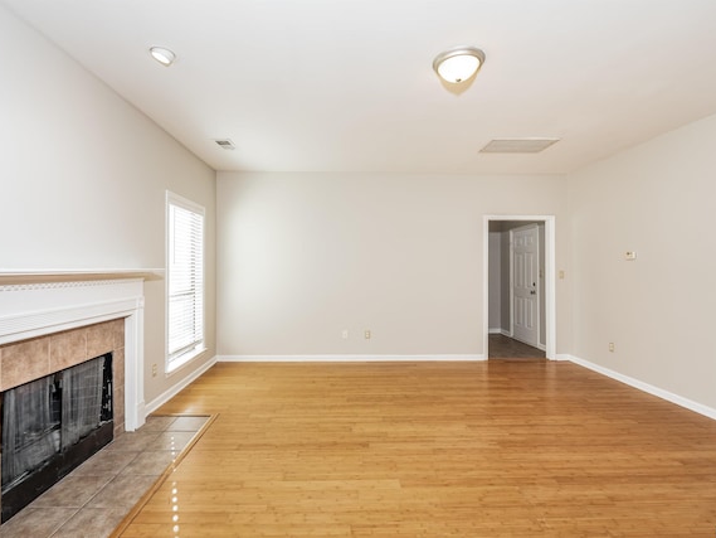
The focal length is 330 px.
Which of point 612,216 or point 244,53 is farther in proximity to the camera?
point 612,216

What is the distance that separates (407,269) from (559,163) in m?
2.39

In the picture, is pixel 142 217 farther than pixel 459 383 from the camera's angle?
No

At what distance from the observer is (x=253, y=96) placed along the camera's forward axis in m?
2.63

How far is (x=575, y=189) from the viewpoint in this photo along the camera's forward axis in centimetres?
484

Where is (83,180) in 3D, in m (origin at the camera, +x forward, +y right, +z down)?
(2.24, -1.90, -0.61)

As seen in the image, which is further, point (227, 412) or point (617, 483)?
point (227, 412)

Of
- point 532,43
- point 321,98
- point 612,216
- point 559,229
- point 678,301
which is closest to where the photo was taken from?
point 532,43

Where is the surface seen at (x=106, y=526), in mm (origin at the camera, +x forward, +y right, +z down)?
(1718, -1332, 1356)

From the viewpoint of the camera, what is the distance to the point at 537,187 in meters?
4.98

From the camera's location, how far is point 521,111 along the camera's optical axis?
296 centimetres

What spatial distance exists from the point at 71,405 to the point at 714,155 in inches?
219

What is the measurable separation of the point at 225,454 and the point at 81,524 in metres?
0.86

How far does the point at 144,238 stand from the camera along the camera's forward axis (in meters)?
2.95

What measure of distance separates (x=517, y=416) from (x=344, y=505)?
1958 millimetres

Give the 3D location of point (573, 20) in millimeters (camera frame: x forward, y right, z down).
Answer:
(1898, 1188, -1375)

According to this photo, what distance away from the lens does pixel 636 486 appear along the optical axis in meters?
2.17

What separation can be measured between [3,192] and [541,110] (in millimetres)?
3799

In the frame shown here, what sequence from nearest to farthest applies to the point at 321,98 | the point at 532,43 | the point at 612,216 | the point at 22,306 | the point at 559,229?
the point at 22,306, the point at 532,43, the point at 321,98, the point at 612,216, the point at 559,229

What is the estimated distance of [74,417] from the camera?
2224mm

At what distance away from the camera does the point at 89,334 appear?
2288mm

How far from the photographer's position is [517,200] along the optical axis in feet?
16.3

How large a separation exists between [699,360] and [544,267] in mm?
2413
